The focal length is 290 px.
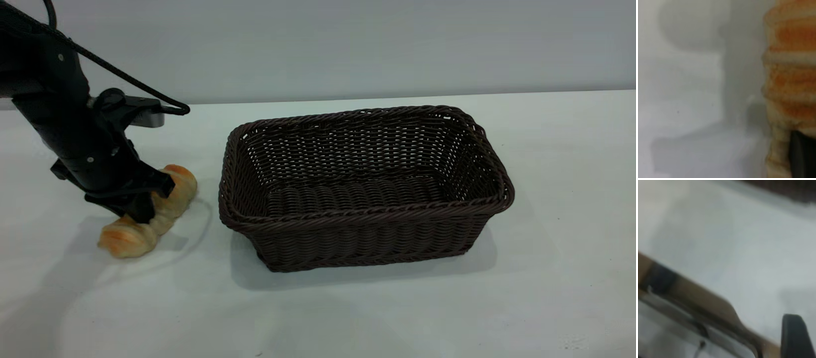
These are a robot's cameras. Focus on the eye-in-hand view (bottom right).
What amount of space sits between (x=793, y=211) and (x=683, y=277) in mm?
251

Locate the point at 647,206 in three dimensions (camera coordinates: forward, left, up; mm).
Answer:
(595, 163, 130)

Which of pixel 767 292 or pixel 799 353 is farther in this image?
pixel 767 292

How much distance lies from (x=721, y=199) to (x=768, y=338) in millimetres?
282

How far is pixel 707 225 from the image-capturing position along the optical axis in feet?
1.866

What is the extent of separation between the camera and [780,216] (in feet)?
1.786

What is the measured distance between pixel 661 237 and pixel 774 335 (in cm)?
29.3

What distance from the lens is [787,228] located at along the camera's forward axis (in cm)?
54.0

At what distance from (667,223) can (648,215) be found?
1.72 inches

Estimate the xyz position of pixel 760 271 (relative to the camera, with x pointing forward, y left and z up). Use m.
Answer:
(0.540, -0.064, -0.004)

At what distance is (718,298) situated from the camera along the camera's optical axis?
556 millimetres

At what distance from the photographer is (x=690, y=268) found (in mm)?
565

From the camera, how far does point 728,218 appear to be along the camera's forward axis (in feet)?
1.846

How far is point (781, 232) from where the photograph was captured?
1.774ft

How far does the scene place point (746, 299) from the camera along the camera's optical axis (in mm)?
538

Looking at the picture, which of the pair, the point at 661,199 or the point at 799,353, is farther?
the point at 661,199

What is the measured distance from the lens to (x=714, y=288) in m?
0.552

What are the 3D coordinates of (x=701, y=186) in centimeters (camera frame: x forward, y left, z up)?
(57.9, 5.2, 16.7)

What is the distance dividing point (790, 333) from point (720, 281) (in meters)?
0.447

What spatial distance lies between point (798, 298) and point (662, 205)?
12.93 inches
